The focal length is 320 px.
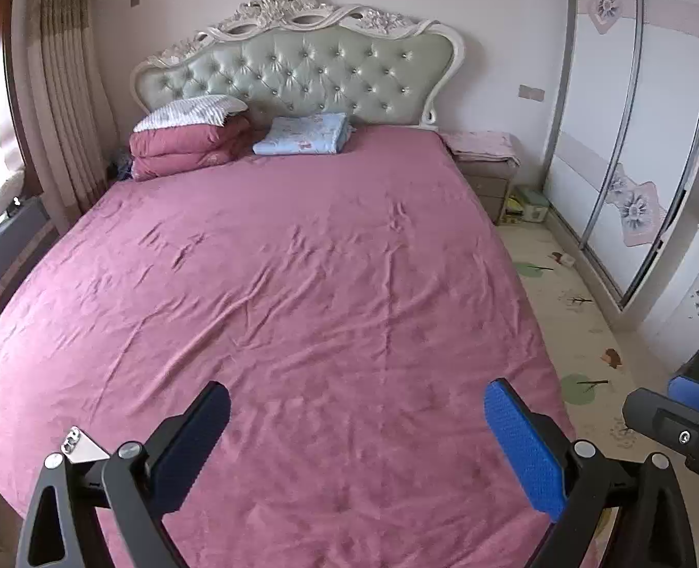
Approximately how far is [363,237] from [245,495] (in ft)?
2.328

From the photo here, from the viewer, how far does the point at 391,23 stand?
4.294 feet

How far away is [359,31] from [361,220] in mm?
1270

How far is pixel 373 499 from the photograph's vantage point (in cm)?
40.0

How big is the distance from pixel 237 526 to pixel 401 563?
0.837 feet

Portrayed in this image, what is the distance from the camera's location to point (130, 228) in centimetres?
104.2

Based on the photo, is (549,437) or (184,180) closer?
(549,437)

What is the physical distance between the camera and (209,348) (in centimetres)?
61.9

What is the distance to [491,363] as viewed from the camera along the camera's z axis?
575mm

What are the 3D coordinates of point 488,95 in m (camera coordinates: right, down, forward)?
(0.878, -1.219, 1.624)

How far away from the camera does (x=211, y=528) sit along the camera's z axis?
351mm

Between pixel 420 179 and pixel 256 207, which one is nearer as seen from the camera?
pixel 256 207

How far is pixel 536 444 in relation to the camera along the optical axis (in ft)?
0.226

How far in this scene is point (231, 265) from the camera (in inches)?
32.44

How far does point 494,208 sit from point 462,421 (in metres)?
1.662

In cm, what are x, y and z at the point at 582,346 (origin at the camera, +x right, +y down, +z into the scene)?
(109.0, 28.3, 117.1)

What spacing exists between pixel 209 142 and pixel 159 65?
932 millimetres

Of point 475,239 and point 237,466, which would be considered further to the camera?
point 475,239

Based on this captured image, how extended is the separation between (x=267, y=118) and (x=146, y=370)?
64.66 inches

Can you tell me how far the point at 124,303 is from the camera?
72.5cm

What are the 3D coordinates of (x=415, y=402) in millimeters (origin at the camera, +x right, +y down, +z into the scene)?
(116, 209, 524)

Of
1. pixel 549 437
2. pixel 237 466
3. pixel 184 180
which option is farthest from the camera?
pixel 184 180

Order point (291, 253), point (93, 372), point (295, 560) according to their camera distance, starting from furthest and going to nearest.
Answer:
point (291, 253), point (93, 372), point (295, 560)
